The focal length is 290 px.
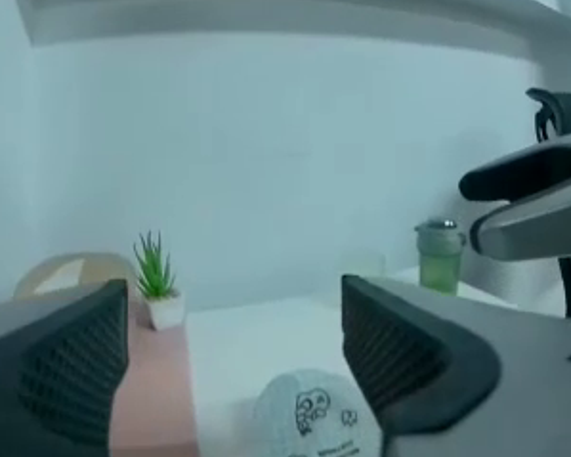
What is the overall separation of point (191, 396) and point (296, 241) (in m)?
0.43

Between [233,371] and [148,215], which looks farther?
[148,215]

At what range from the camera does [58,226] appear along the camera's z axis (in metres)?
0.51

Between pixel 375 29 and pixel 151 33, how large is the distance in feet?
1.86

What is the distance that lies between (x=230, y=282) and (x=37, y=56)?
66.8 centimetres

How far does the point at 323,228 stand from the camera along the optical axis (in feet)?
2.28

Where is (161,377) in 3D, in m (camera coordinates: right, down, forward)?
(-0.132, 0.176, 0.311)

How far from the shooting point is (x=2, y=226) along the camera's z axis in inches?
15.12

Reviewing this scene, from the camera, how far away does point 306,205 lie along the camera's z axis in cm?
66.9

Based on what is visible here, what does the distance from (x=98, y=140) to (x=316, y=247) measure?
541mm

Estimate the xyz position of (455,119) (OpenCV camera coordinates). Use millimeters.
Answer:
(512, -290, 763)

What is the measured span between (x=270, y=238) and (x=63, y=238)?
45.3cm

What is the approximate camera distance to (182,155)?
559mm

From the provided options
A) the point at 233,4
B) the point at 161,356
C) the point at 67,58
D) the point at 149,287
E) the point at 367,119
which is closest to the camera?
the point at 161,356

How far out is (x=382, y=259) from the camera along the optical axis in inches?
21.37

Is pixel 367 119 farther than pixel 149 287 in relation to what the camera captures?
Yes

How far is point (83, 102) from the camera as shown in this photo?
466 millimetres

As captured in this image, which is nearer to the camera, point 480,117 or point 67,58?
point 67,58

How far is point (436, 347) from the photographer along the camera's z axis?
0.06 m

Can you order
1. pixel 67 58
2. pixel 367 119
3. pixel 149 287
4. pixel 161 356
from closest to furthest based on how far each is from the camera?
pixel 161 356 → pixel 149 287 → pixel 67 58 → pixel 367 119

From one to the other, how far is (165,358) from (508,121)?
1165 mm

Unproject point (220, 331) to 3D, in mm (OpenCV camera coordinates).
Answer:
(-108, 184, 508)

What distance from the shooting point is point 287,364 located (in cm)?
43.1
